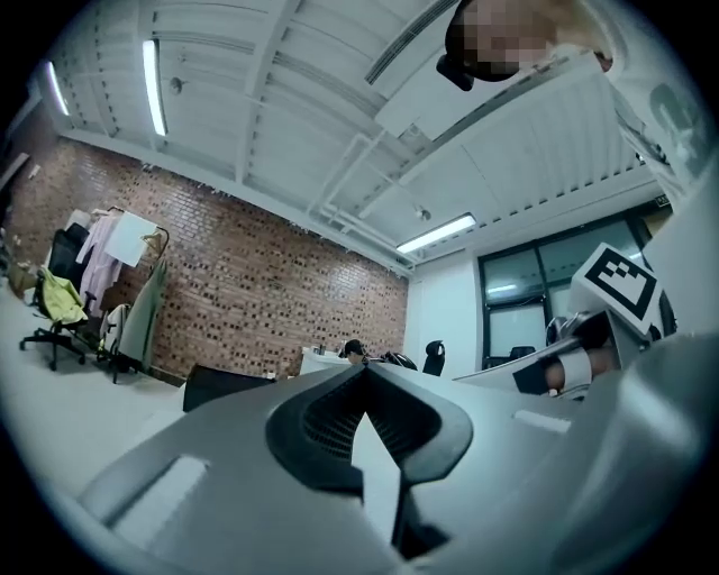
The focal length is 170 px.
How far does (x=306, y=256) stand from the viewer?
2.305m

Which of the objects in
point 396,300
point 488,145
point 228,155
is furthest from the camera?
point 396,300

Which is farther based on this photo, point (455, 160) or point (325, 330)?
point (325, 330)

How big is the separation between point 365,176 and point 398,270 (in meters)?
1.868

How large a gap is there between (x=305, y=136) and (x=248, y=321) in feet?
7.201

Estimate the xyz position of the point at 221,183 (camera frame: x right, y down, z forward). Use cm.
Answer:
(-190.5, -134.4, 171.3)

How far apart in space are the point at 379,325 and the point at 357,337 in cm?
46.7

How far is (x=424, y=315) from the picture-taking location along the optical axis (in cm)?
285.2

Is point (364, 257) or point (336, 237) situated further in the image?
point (364, 257)

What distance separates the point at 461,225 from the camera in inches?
70.52

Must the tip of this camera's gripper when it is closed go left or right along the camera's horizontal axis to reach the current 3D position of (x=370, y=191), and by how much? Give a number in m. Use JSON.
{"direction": "right", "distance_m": 0.105}

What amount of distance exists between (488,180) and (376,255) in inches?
77.92

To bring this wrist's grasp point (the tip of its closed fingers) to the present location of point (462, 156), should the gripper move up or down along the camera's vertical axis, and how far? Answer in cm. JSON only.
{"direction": "up", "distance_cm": 138.9}

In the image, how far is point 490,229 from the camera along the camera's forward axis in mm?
2151

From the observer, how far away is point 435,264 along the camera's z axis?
3.003 m

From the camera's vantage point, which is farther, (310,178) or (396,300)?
(396,300)

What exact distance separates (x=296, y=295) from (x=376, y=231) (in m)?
1.489

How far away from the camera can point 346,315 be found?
98.14 inches

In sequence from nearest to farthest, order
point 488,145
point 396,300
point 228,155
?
point 488,145
point 228,155
point 396,300

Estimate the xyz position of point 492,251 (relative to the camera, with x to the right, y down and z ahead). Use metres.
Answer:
(2.136, -0.508, 2.338)

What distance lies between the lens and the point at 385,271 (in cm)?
314.5

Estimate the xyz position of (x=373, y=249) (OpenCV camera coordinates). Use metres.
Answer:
(0.210, -0.579, 2.988)

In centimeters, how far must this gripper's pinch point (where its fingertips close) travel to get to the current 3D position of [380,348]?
282.7

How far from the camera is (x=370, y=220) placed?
2662 millimetres

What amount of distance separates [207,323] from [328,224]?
208.2 cm

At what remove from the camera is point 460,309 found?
234.4 centimetres

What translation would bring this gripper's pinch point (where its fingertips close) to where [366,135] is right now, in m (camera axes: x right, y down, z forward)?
(0.042, -1.543, 1.284)
